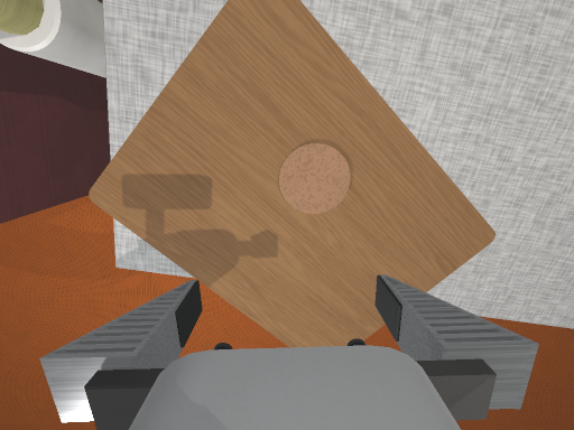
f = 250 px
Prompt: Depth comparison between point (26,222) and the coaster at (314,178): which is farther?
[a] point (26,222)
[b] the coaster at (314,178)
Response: a

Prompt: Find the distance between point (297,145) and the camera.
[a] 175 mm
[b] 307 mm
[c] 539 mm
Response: b

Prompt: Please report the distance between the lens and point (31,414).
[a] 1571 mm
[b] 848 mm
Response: a

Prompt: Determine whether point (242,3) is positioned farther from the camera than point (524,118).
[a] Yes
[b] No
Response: b

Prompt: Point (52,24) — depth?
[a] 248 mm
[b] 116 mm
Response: a

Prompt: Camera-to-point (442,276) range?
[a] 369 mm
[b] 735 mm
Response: a

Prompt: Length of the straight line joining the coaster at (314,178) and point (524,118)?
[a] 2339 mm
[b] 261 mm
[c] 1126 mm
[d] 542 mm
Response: b

